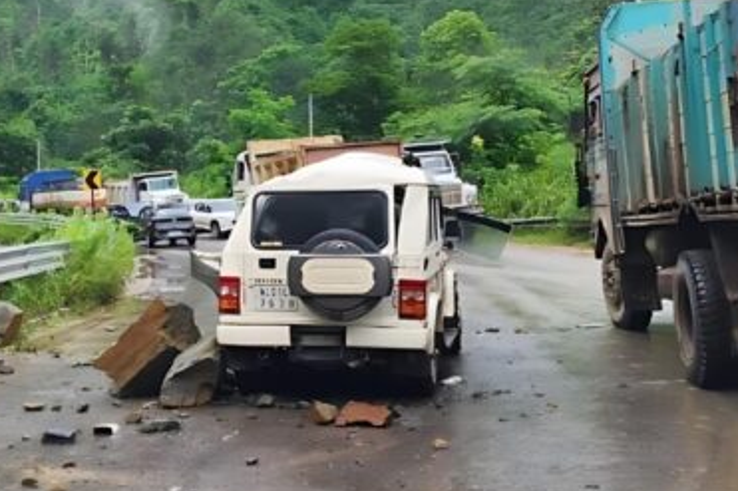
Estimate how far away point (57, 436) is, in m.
8.023
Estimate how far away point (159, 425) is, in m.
8.359
